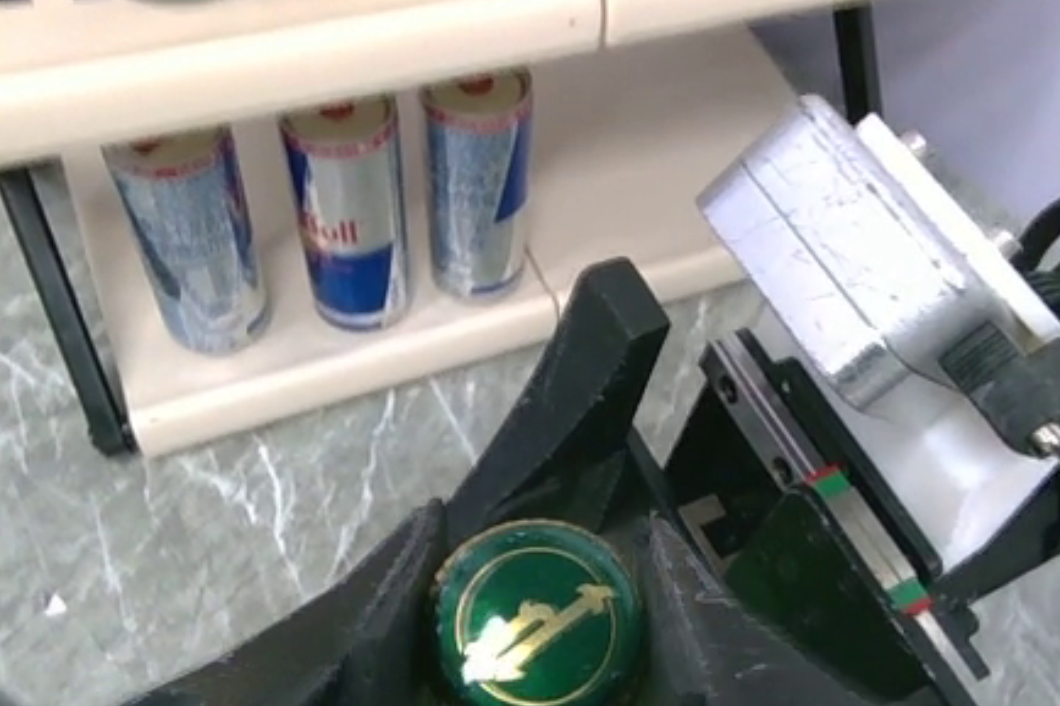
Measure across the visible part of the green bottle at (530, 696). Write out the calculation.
Real size ≈ 2.4 cm
Edge pixels: (440, 696), (633, 698)
Apparent size = √((633 - 440)² + (698 - 696)²) = 193 px
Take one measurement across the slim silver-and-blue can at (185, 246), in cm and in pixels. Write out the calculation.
Real size ≈ 4.8 cm
Edge pixels: (142, 256), (249, 232)
Apparent size = √((249 - 142)² + (256 - 232)²) = 110 px
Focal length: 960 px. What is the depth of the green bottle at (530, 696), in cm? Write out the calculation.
Distance = focal length · real size / apparent size = 960 · 2.4 / 193 = 11.9 cm
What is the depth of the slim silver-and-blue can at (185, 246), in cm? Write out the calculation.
Distance = focal length · real size / apparent size = 960 · 4.8 / 110 = 41.9 cm
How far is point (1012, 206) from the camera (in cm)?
69.3
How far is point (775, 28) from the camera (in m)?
0.705
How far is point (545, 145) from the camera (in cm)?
59.9
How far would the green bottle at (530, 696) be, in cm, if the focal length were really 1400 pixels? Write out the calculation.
Distance = focal length · real size / apparent size = 1400 · 2.4 / 193 = 17.4 cm
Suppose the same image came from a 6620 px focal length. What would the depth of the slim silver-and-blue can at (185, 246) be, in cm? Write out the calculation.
Distance = focal length · real size / apparent size = 6620 · 4.8 / 110 = 288.9 cm
